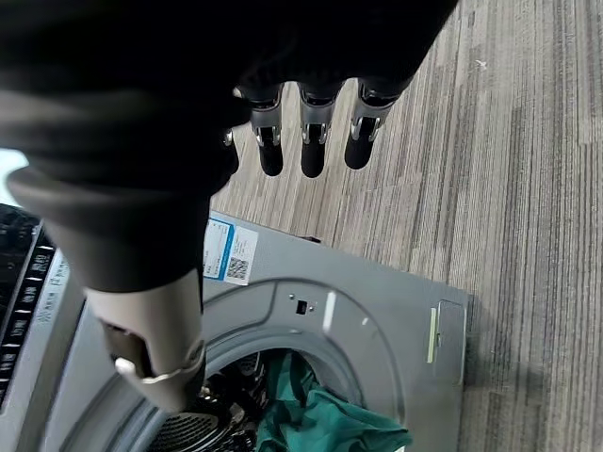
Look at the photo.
how far away is the spot at (93, 330) from the camera in this shot
Roughly is fine.
About 27 cm
How far is the spot at (382, 200) from me, looking through this camera? Roughly is fine.
About 82 cm
So how far away from us is the spot at (402, 352) in this picture? Roughly is fine.
About 46 cm
Verify: the spot at (513, 250) has smaller depth from the camera than the spot at (460, 239).
Yes
How far from the camera would you say the spot at (302, 217) is? Roughly is fine.
About 111 cm
What's the 3D distance the spot at (302, 217) to the spot at (402, 352)? Roughly is fine.
About 71 cm
Range to the spot at (564, 201)? Roughly is fine.
About 48 cm
Tell me how far it is between the spot at (564, 201) and the spot at (513, 250). Roughly is fine.
About 11 cm
